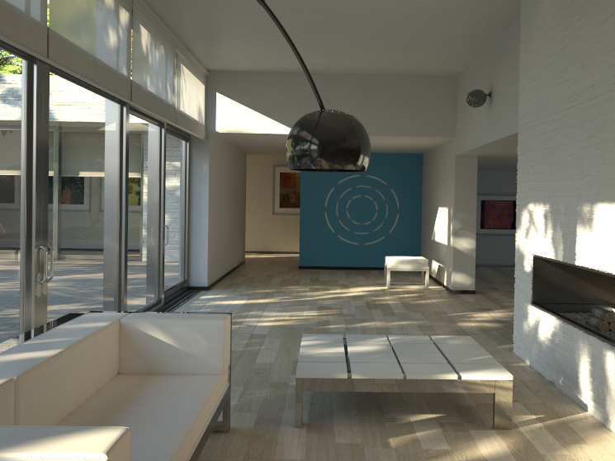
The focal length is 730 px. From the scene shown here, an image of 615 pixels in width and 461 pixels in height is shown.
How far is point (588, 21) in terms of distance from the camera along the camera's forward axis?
4500 millimetres

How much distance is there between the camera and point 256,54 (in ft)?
29.3

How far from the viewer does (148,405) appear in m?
3.23

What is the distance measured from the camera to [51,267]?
4.58m

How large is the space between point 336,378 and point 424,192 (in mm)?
9491

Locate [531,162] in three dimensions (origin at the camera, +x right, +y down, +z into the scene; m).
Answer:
(1.80, -0.54, 5.78)

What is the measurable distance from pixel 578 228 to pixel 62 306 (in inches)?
136

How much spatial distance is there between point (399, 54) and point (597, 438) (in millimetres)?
5804

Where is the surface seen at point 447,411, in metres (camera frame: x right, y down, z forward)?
(0.85, 1.10, 4.43)

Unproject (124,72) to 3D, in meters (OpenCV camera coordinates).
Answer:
(-1.51, -1.31, 6.13)

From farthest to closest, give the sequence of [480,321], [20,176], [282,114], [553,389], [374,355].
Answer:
[282,114], [480,321], [553,389], [374,355], [20,176]

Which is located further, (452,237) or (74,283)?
(452,237)

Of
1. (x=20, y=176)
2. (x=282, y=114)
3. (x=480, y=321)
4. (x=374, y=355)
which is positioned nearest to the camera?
(x=20, y=176)

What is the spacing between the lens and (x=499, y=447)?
3.79 metres

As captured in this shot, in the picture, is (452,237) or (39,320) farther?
(452,237)

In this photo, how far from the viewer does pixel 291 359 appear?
19.3ft

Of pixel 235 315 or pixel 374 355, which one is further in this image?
pixel 235 315

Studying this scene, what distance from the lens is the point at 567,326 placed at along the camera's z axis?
4.83 metres

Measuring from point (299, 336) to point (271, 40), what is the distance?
338 cm

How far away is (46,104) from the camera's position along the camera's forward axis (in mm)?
4549

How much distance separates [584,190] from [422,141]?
21.1 ft

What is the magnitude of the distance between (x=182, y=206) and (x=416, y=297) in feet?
11.1

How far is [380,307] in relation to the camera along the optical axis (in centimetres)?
884
